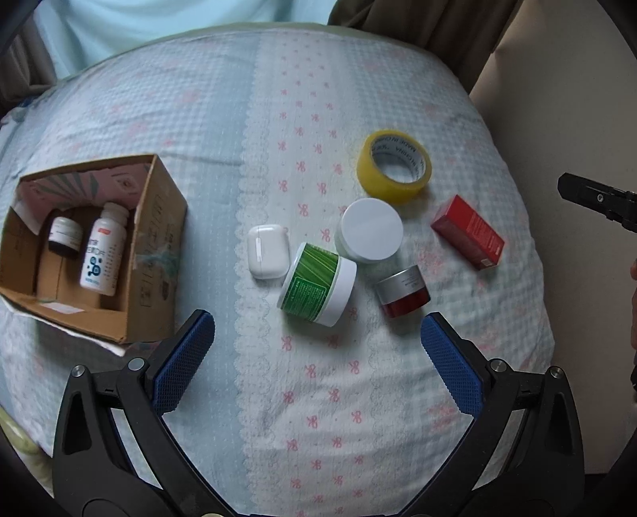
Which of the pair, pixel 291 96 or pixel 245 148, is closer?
pixel 245 148

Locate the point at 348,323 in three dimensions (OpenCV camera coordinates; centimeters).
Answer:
(3.1, 8.5, 24.9)

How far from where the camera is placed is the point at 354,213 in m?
0.246

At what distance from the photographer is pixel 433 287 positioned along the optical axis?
0.271m

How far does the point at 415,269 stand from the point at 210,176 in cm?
26.3

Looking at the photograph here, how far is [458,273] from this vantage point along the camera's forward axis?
0.917 feet

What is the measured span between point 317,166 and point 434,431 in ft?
1.203

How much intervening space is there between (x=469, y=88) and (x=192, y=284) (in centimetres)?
90.1

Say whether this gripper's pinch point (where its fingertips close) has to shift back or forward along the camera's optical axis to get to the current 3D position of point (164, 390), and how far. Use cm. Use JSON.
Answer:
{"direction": "back", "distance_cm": 7.1}

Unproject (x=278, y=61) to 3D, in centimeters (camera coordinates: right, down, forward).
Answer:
(-7.8, -34.7, 36.6)

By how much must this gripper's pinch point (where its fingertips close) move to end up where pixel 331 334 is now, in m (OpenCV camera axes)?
(0.013, 0.061, 0.112)

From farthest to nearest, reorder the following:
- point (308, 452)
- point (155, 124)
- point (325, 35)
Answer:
point (325, 35), point (155, 124), point (308, 452)

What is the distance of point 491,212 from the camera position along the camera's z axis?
317mm

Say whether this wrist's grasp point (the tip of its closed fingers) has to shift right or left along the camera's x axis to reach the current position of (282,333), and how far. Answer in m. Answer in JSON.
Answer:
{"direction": "left", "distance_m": 0.038}

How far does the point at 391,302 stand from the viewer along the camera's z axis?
0.754 ft

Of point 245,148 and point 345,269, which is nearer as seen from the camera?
point 345,269

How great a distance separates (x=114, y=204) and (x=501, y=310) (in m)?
0.526

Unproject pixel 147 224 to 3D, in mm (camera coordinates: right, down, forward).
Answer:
(-146, -16, 171)

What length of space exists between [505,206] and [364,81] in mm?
338

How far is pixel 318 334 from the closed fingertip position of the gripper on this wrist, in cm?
12.6

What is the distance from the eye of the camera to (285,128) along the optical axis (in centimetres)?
31.4

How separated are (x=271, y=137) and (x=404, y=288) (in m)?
0.253

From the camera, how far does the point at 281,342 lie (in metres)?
0.233

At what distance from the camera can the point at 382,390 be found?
8.81 inches

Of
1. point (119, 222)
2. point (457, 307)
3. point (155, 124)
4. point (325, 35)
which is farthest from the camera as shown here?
point (325, 35)

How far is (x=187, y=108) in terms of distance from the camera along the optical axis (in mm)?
307

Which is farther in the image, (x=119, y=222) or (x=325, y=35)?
(x=325, y=35)
